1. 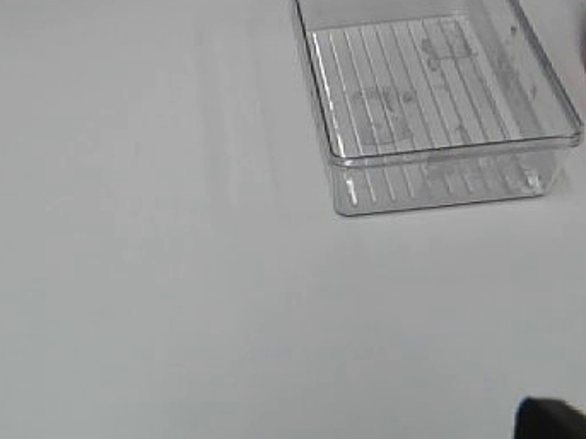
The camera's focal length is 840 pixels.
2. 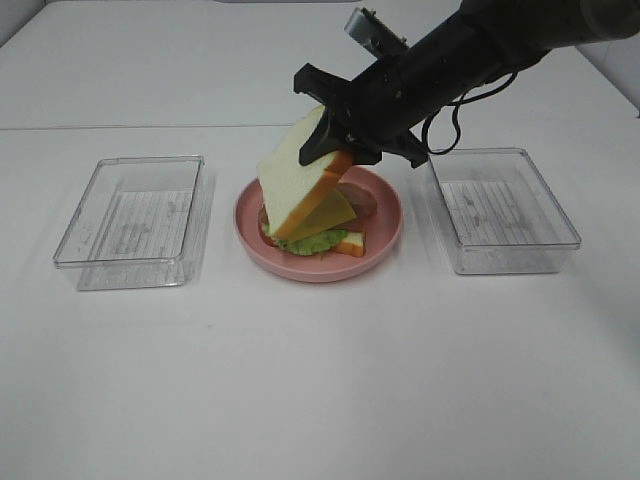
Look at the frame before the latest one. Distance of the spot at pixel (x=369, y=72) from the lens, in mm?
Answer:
about 564mm
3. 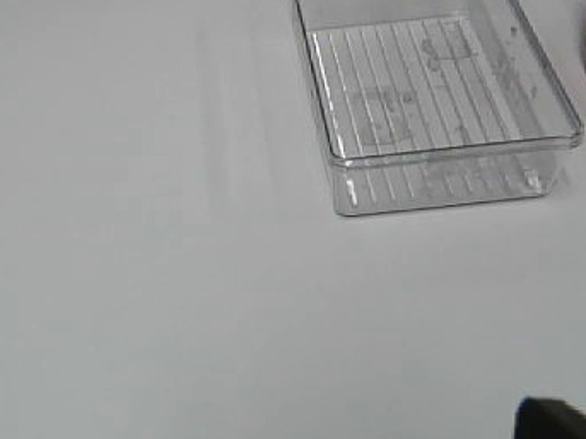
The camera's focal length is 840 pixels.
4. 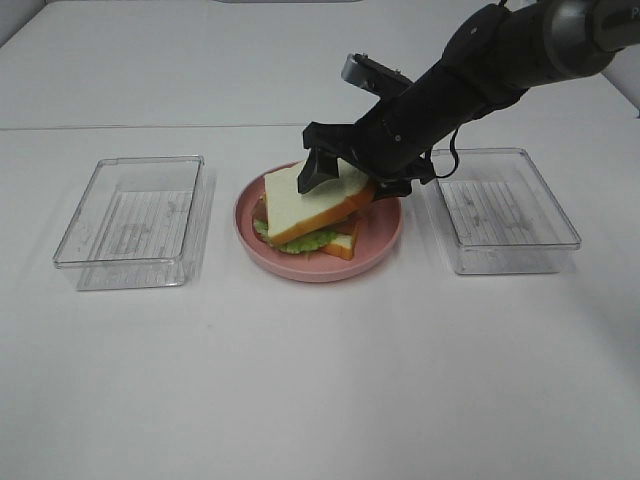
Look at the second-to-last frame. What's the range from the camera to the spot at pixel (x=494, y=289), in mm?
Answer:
about 445mm
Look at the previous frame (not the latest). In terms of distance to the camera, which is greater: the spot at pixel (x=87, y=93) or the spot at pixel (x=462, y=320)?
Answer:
the spot at pixel (x=87, y=93)
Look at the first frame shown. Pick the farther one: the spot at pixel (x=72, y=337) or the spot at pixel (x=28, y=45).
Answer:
the spot at pixel (x=28, y=45)
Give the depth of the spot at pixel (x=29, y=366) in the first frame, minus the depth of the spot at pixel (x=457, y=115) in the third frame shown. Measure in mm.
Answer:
-125mm
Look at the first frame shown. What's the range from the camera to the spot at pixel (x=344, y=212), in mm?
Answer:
about 480mm
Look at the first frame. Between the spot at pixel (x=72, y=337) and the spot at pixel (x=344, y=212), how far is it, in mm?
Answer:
about 165mm
